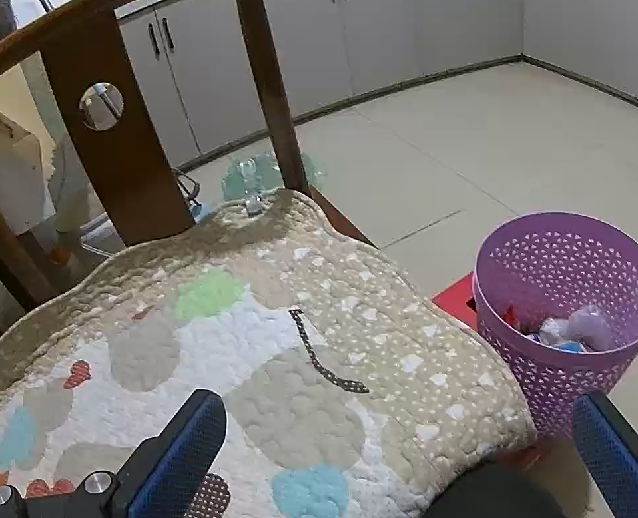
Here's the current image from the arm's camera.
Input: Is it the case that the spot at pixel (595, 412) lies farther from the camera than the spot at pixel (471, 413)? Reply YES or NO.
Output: NO
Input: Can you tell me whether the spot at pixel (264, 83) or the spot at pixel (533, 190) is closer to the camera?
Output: spot at pixel (264, 83)
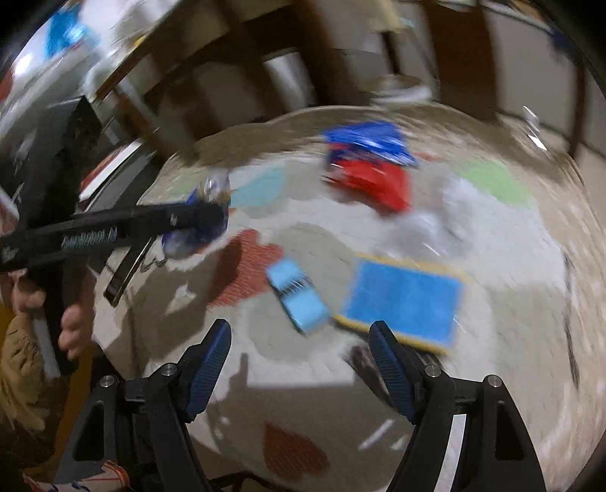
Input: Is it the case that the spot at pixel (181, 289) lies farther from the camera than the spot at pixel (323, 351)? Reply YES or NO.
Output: YES
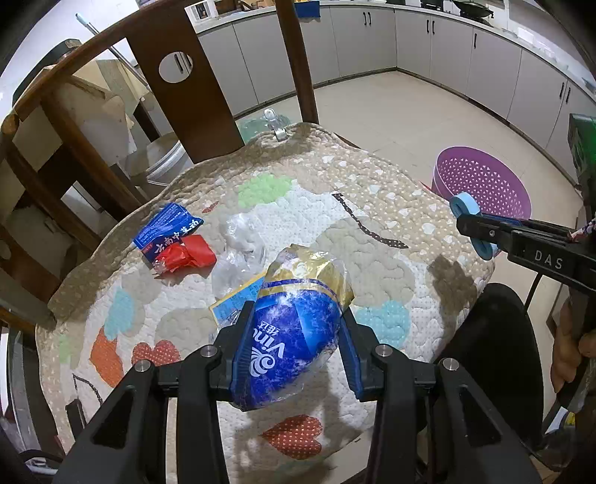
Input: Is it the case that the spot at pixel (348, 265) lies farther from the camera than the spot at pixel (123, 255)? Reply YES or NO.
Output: NO
